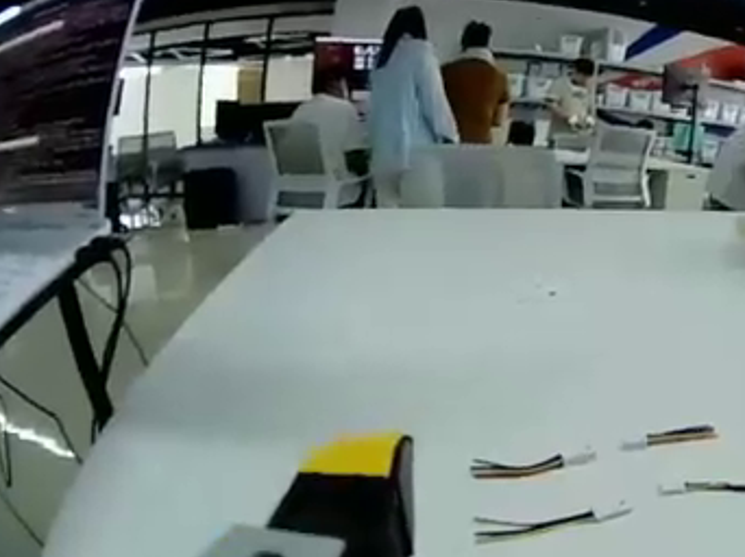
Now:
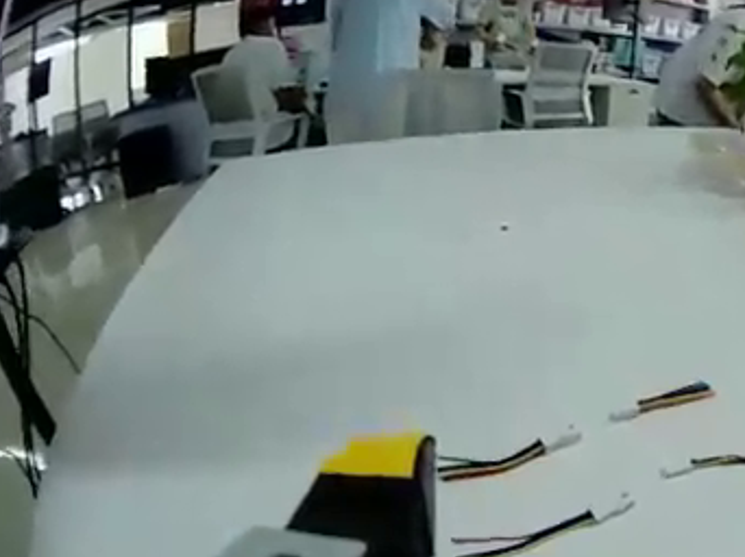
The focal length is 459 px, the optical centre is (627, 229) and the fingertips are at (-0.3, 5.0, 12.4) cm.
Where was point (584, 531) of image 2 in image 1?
[585, 527]
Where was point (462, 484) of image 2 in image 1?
[488, 482]
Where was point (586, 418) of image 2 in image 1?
[602, 442]
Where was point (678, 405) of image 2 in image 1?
[684, 442]
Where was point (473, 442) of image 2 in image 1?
[497, 451]
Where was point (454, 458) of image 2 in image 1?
[481, 460]
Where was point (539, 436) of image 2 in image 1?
[559, 451]
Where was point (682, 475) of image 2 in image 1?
[679, 494]
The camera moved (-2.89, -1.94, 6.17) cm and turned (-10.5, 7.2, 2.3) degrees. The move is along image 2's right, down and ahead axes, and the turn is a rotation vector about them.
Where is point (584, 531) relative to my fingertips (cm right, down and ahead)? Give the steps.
Match in image 1: (585, 527)
Lens distortion: large, but it mostly cancels out here
Without the rotation = (585, 527) rotated by (10.5, -7.2, -2.3) degrees = (542, 425)
Parallax in y = 425 - 531 = -106 px
Pixels from centre = 425 - 229 = 196 px
Depth = (focal length * move down - pixels from centre * move ahead) / parallax = (459 * (-1.94) - 196 * 6.17) / (-106) = (-890.46 - 1209.32) / (-106) = -2099.78 / (-106) = 19.8 cm
Right of the camera ~ -2.2 cm
Down from the camera ~ 15.6 cm
Offset = (right, down, depth) - fingertips = (-2.2, 15.6, 19.8) - (-0.3, 5.0, 12.4) = (-1.9, 10.6, 7.4) cm
Would closing now pinch that exact spot? no
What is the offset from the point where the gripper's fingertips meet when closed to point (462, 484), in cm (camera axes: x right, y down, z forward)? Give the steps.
Match in image 1: (488, 482)
Lens distortion: large, but it mostly cancels out here
Without the rotation = (488, 482) rotated by (10.5, -7.2, -2.3) degrees = (445, 396)
Parallax in y = 396 - 484 = -88 px
Pixels from centre = 396 - 229 = 167 px
Depth = (focal length * move down - pixels from centre * move ahead) / parallax = (459 * (-1.94) - 167 * 6.17) / (-88) = (-890.46 - 1030.39) / (-88) = -1920.85 / (-88) = 21.8 cm
Right of the camera ~ -9.3 cm
Down from the camera ~ 14.4 cm
Offset = (right, down, depth) - fingertips = (-9.3, 14.4, 21.8) - (-0.3, 5.0, 12.4) = (-9.0, 9.4, 9.4) cm
Would closing now pinch that exact spot? no
